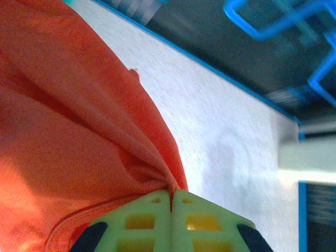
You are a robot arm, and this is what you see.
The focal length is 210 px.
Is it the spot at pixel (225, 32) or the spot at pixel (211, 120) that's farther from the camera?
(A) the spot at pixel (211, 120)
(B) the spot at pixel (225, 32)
A

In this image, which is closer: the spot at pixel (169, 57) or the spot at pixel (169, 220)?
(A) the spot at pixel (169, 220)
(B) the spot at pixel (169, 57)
A

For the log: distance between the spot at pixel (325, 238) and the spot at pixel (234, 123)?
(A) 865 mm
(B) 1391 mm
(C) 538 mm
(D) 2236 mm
C

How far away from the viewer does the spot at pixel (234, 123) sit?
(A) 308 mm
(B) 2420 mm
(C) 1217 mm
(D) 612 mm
D

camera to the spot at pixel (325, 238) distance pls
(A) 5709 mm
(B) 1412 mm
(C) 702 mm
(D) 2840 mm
C

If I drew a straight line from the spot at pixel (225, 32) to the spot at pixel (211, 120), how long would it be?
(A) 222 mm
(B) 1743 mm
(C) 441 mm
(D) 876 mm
A

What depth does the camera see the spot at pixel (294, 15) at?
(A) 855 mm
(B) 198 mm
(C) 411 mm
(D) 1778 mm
C

